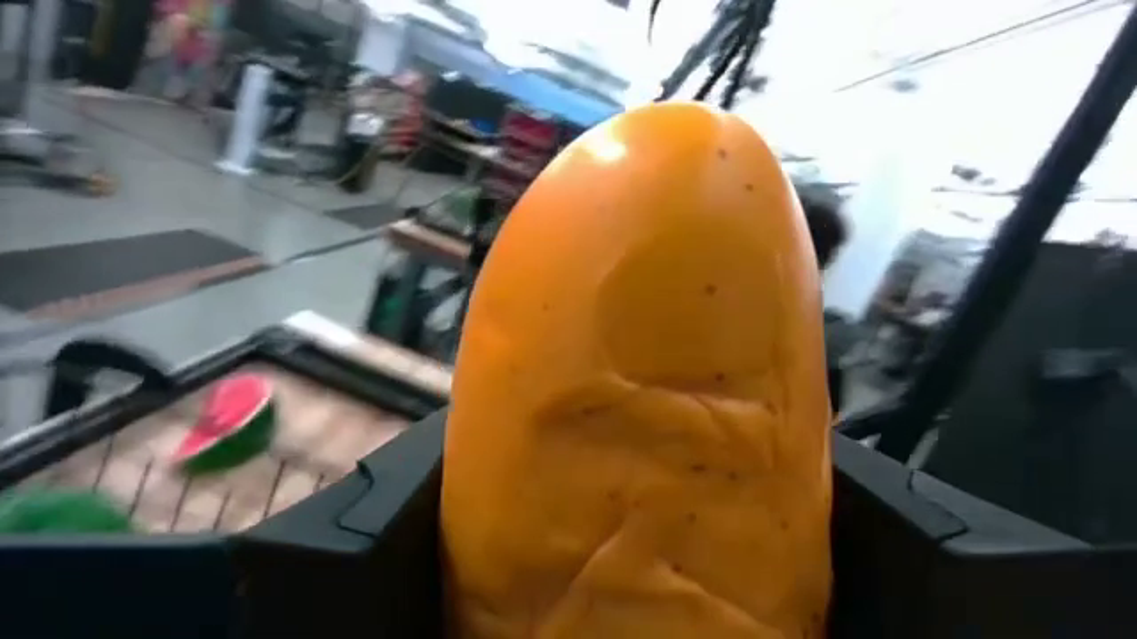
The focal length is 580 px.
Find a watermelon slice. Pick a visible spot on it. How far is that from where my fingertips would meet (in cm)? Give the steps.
Where the fingertips would meet: pixel (625, 424), depth ≈ 11.0 cm
Watermelon slice: pixel (226, 441), depth ≈ 49.6 cm
Forward = object depth - fingertip depth = 49.6 - 11.0 = 38.6 cm
Right of the fingertips ≈ -31.0 cm
Down from the fingertips ≈ 8.3 cm
Total distance = sqrt(forward^2 + right^2 + down^2) = sqrt(38.6^2 + (-31.0)^2 + 8.3^2) = 50.2 cm
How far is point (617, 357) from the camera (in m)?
0.068
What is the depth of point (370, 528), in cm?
5.9
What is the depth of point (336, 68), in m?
5.224
